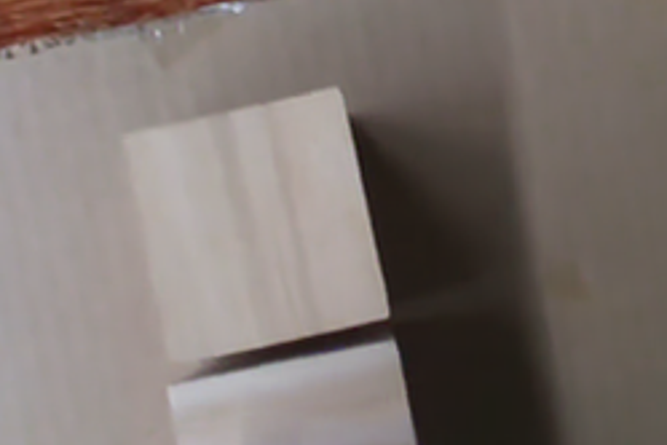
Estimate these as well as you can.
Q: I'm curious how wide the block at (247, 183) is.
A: Approximately 5.7 cm
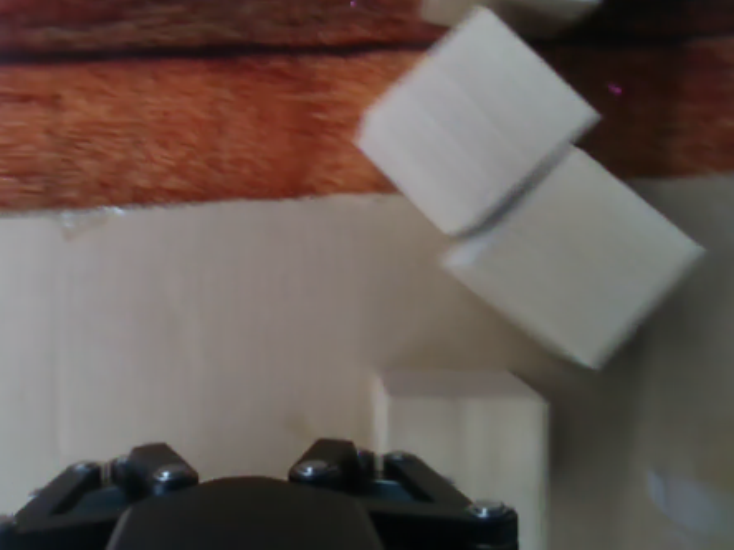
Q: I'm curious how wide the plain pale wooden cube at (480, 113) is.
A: Approximately 7.5 cm
